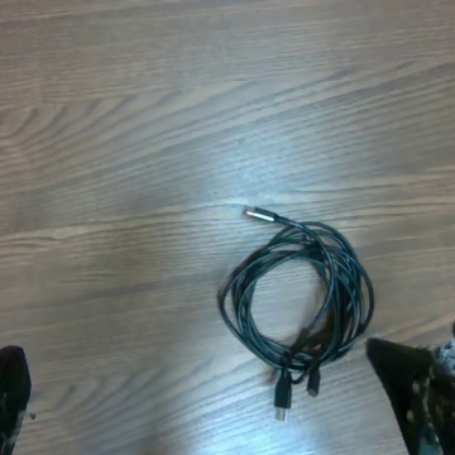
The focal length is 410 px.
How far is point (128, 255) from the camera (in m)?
0.424
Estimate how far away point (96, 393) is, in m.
0.424
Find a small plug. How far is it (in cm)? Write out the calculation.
Position in the image: (282, 398)
Edges: (283, 370), (283, 420)
Size in pixels = 420 - 370 = 50 px
True size: about 5.5 cm
Depth = focal length * true size / size in pixels = 410 * 5.5 / 50 = 45.1 cm
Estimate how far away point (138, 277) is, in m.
0.426
